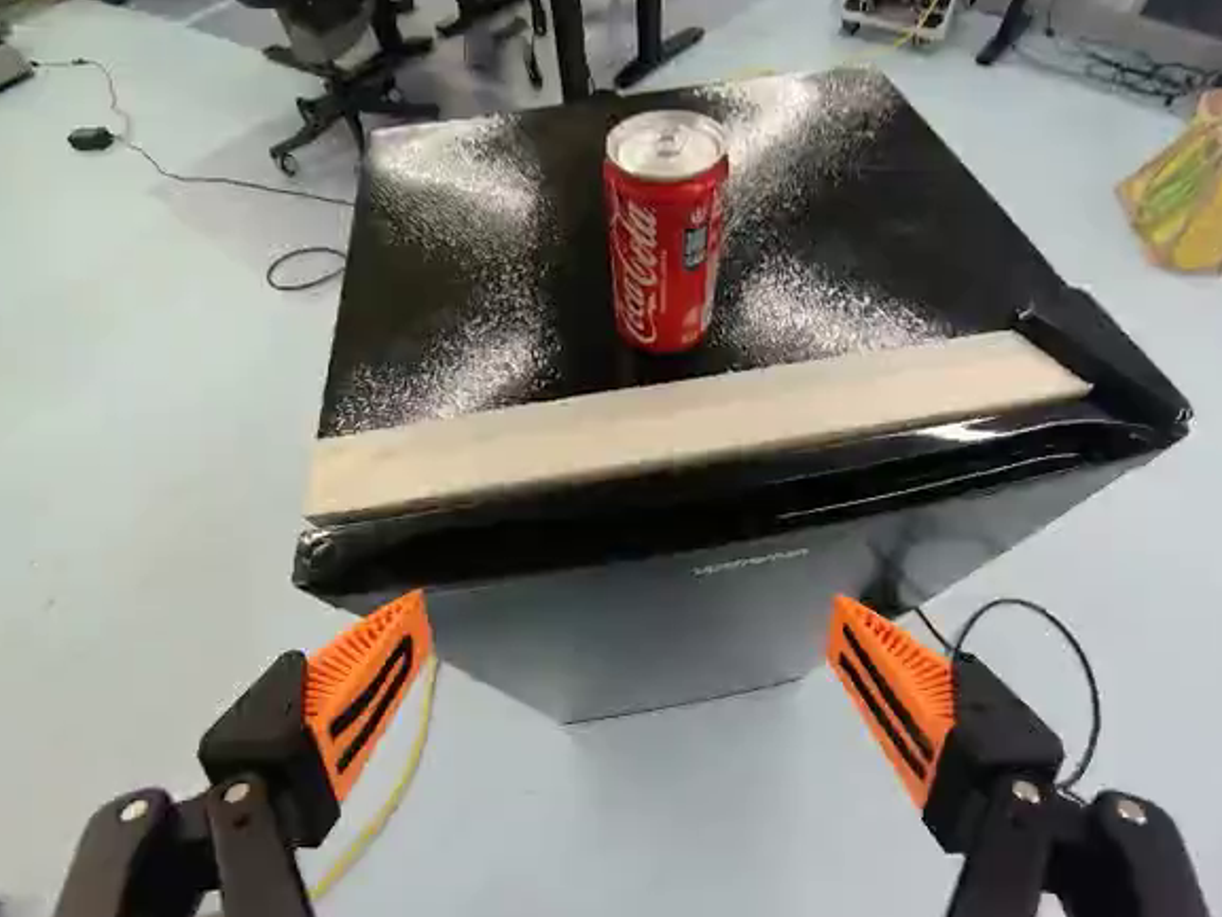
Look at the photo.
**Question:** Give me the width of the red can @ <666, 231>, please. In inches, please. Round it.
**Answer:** Approximately 2in.

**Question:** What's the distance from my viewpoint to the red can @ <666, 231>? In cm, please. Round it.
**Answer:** About 23cm.

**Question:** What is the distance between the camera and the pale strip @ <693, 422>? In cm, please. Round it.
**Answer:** 28cm or so.

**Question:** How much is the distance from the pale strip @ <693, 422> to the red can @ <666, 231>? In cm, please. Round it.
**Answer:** I get 10cm.

